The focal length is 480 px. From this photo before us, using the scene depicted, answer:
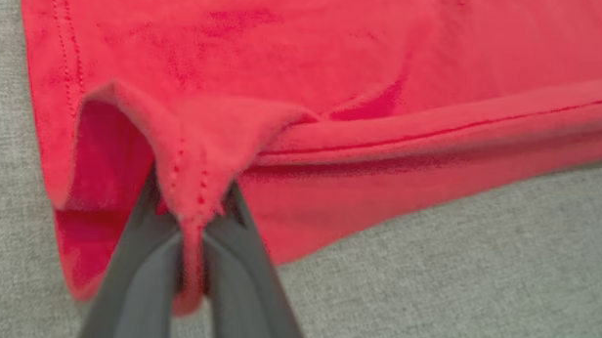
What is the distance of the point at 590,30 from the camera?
302 mm

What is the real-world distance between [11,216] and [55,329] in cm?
3.5

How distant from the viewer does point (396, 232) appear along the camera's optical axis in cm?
18.5

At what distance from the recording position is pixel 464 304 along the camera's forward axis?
0.618ft

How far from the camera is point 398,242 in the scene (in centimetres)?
18.4

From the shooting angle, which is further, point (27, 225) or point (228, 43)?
point (228, 43)

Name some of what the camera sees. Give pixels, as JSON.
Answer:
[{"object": "red cloth", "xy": [195, 168]}]

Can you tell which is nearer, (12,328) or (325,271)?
(12,328)

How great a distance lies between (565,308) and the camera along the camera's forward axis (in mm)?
210

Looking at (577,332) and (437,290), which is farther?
(577,332)

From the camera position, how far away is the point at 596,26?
307 mm

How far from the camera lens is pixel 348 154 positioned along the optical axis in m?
0.176

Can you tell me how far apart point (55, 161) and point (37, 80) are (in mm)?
31

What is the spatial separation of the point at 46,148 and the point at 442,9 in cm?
20.2

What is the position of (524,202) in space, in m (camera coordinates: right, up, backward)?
(0.087, -0.013, -0.219)

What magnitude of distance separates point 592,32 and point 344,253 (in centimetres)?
22.1

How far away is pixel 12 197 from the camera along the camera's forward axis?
5.01 inches

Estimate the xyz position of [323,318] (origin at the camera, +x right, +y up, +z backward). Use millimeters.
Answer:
(6, -47, -161)
